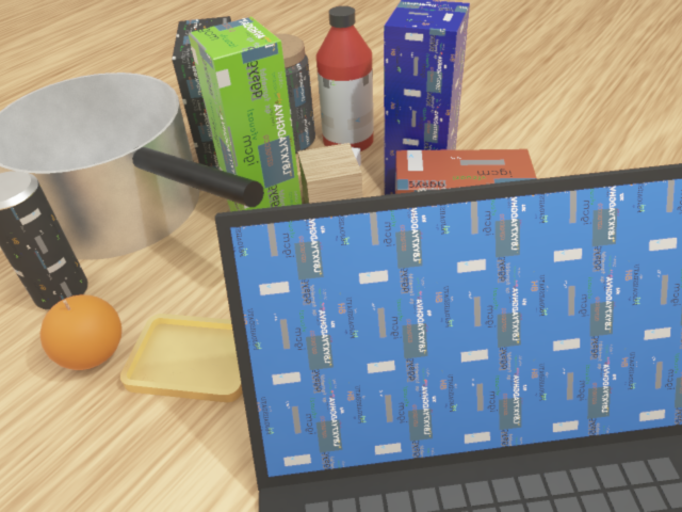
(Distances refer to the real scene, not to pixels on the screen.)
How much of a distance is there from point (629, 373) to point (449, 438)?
0.447 feet

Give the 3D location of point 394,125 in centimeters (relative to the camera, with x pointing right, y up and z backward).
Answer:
(5.6, 13.6, -61.3)

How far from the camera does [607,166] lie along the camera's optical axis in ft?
2.29

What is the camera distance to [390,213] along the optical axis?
0.37 m

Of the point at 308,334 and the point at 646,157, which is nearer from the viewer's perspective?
the point at 308,334

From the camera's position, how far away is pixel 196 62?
54.2 cm

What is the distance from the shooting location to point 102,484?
44.4cm

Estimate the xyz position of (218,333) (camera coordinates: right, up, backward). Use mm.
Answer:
(-112, -71, -541)

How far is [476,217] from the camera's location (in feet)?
1.24

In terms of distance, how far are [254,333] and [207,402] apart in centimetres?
13.6

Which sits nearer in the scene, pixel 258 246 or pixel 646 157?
pixel 258 246

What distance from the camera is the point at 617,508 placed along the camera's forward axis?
399 mm

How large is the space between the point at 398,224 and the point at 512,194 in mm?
76

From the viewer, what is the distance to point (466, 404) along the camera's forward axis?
0.41 m

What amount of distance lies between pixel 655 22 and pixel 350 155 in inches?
26.65

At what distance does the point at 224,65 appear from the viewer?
496 millimetres

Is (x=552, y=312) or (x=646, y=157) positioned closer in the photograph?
(x=552, y=312)
